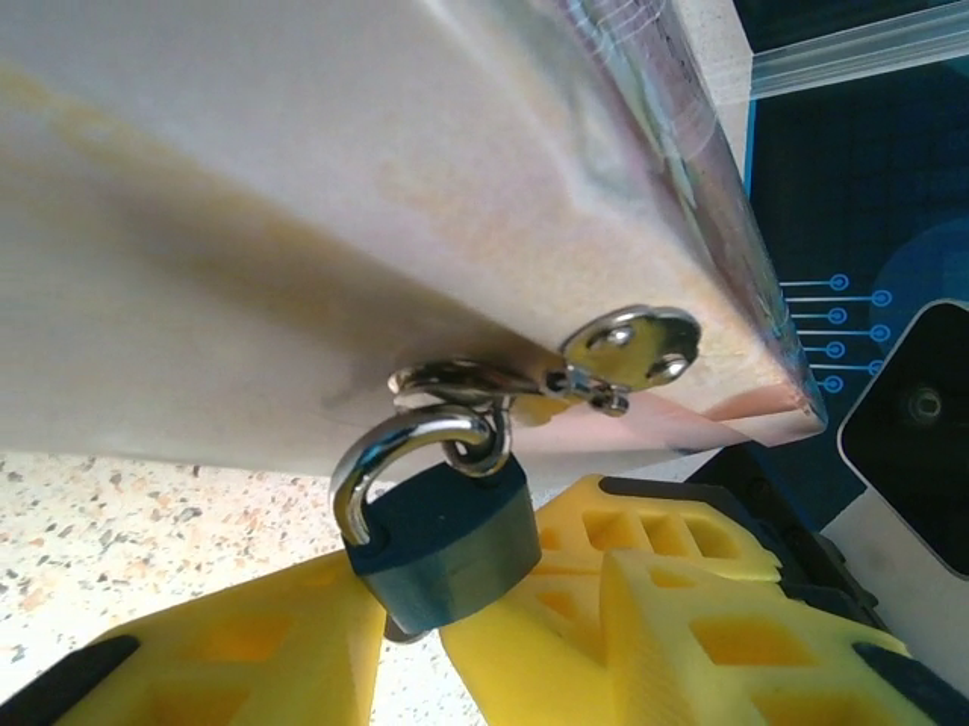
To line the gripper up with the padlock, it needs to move 0.006 m left.
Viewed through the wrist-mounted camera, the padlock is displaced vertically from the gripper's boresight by 0.017 m up.
